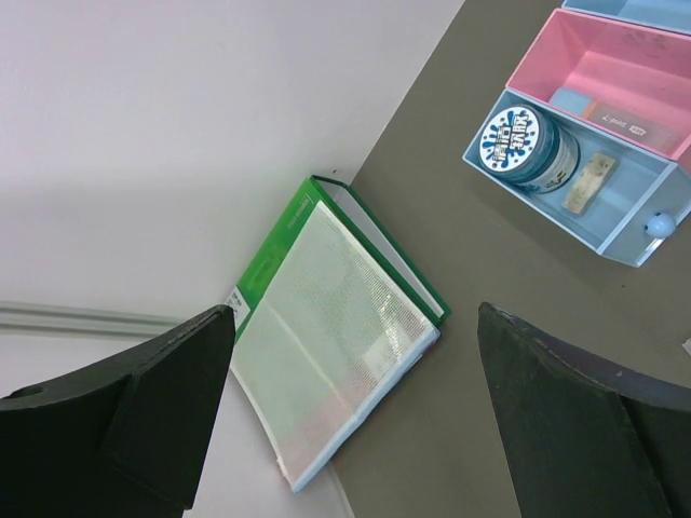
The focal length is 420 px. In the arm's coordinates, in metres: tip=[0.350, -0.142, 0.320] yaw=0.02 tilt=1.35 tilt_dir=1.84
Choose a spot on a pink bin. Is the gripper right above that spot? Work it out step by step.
Pink bin: at (629, 69)
Going straight down, the gripper lands at: (645, 372)
Offset right in the image ≈ 0.051 m, after correcting for the viewing angle (in raw pixels, the point is left of the landing spot)
Offset up in the image ≈ 0.257 m
Image right, in the arm's axes = (cos(yaw), sin(yaw)) = (cos(0.02), sin(0.02)) = (1.000, 0.020)
Image up, in the arm's axes = (-sin(yaw), cos(yaw)) = (-0.020, 1.000)
Move = offset right × image right + offset up × image up = 0.051 × (1.000, 0.020) + 0.257 × (-0.020, 1.000) = (0.046, 0.258) m
Goal = tip + move = (0.350, -0.142) + (0.046, 0.258) = (0.396, 0.116) m
Distance to move = √(0.046² + 0.258²) = 0.262 m
Lined up (within 0.02 m)? 0.262 ≥ 0.02, so no
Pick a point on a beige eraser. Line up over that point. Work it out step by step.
Beige eraser: at (600, 166)
Going straight down, the gripper lands at: (645, 372)
Offset right in the image ≈ 0.012 m, after correcting for the viewing angle (in raw pixels, the point is left of the landing spot)
Offset up in the image ≈ 0.171 m
Image right, in the arm's axes = (cos(yaw), sin(yaw)) = (cos(0.02), sin(0.02)) = (1.000, 0.020)
Image up, in the arm's axes = (-sin(yaw), cos(yaw)) = (-0.020, 1.000)
Move = offset right × image right + offset up × image up = 0.012 × (1.000, 0.020) + 0.171 × (-0.020, 1.000) = (0.009, 0.171) m
Goal = tip + move = (0.350, -0.142) + (0.009, 0.171) = (0.359, 0.029) m
Distance to move = √(0.009² + 0.171²) = 0.171 m
Lined up to begin with (within 0.02 m)? 0.171 ≥ 0.02, so no
